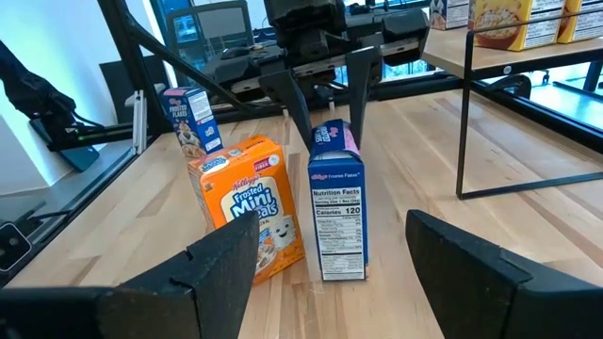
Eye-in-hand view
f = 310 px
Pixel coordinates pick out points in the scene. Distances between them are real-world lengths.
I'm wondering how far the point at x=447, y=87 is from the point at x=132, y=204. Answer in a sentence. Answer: Taking depth into account, the point at x=132, y=204 and the point at x=447, y=87 are 68.4 cm apart.
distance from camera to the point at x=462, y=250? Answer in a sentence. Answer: From the viewpoint of this photo, the point at x=462, y=250 is 7.3 cm away.
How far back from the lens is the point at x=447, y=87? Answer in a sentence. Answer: In this image, the depth of the point at x=447, y=87 is roughly 70.9 cm.
